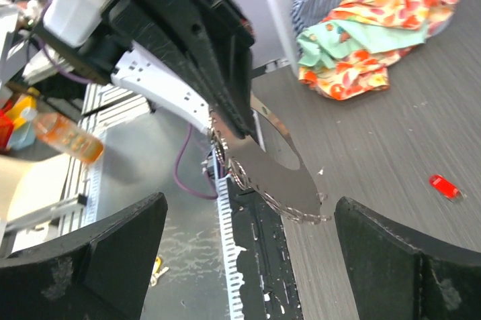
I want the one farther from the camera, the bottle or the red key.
bottle
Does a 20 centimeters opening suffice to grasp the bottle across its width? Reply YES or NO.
YES
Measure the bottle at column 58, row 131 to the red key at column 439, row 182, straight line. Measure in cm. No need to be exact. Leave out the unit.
84
